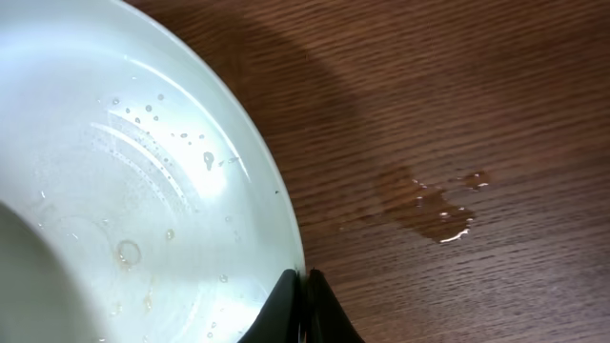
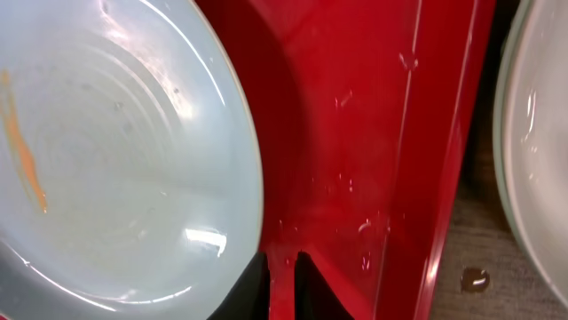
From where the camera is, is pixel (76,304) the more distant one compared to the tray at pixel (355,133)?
yes
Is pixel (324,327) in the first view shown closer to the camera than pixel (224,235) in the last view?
yes
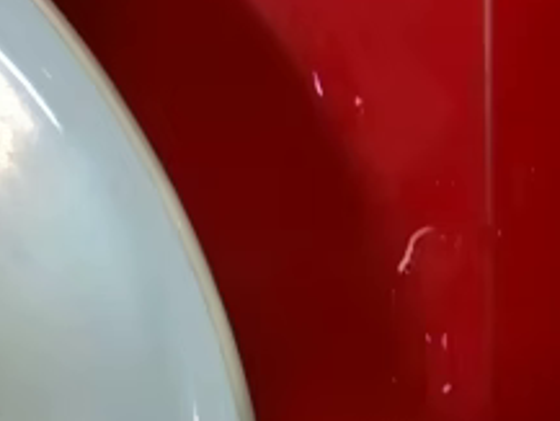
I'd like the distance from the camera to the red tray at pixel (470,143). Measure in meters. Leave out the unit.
0.10
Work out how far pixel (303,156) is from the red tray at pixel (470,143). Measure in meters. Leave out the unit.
0.02
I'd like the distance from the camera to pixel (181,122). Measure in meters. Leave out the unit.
0.10
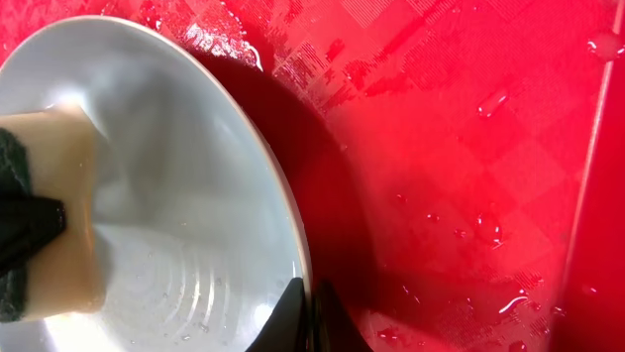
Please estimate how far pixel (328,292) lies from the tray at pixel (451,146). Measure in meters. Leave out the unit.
0.05
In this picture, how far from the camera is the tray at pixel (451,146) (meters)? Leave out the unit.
0.08
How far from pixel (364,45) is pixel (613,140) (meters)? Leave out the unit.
0.06
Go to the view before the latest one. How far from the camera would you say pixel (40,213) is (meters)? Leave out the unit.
0.10
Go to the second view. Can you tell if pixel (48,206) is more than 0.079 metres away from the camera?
yes
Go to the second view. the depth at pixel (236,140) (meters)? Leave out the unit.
0.11
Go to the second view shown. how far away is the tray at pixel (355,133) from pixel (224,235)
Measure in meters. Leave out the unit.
0.07
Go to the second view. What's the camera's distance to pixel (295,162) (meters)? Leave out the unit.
0.11
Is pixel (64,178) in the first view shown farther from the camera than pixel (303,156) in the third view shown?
yes
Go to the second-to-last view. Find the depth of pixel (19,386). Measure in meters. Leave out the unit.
0.11
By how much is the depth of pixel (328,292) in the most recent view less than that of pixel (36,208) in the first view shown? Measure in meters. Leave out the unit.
0.05
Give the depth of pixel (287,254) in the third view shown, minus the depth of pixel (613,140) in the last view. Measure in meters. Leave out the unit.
0.03
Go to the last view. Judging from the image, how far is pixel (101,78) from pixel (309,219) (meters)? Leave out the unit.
0.10
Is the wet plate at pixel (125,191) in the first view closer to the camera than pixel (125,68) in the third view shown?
no
